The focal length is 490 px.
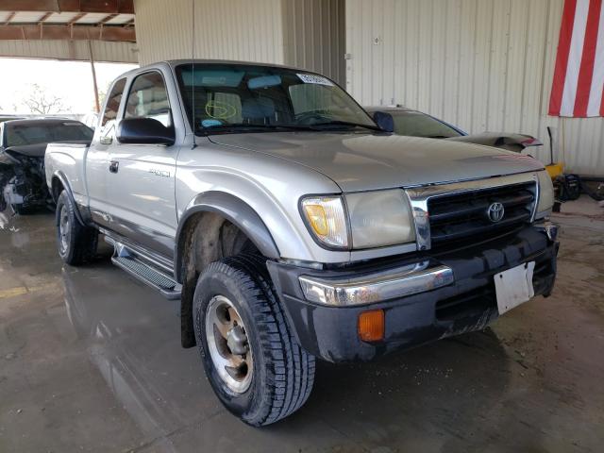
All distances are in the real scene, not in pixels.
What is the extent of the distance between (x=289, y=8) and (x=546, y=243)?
940 centimetres

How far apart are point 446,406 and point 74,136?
829 cm

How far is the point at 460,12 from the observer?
7.83 meters

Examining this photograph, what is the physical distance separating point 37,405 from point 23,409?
65 mm

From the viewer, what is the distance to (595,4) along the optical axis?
6.30 m

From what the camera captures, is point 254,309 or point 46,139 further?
point 46,139

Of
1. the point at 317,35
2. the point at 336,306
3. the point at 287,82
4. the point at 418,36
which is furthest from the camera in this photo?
the point at 317,35

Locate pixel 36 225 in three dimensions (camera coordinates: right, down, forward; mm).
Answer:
(-4037, -22, 7414)

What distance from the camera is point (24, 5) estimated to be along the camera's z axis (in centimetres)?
1364

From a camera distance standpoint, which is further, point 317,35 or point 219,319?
point 317,35

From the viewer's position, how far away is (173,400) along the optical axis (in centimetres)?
255

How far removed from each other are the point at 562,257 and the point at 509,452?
10.4ft

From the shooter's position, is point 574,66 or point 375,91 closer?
point 574,66

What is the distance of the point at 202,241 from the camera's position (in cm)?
269

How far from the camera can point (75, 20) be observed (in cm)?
1806

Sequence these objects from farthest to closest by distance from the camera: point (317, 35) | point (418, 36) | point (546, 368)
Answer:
point (317, 35) > point (418, 36) > point (546, 368)

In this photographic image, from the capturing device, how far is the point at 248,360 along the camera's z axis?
2.33m

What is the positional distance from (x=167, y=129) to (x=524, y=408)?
2.38 metres

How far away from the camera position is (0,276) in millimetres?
4844

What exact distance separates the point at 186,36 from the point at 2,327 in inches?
463

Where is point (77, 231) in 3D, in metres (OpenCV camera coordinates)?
(-2.15, 0.05, 4.68)

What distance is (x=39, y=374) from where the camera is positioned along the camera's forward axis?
2881 mm

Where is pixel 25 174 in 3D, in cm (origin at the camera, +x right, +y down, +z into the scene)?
(-437, -83, 770)
